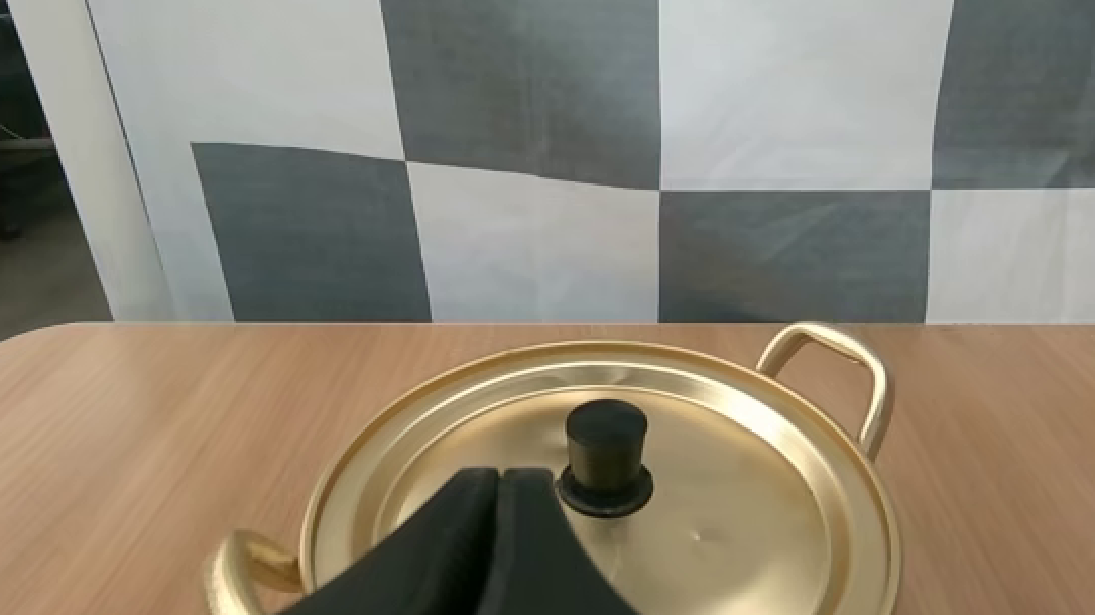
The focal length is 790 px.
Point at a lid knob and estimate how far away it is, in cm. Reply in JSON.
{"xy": [603, 482], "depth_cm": 22.1}
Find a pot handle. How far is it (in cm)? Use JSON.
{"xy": [249, 559], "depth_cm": 19.2}
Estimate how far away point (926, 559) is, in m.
0.30
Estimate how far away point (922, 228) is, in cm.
44.9
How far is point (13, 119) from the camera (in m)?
2.85
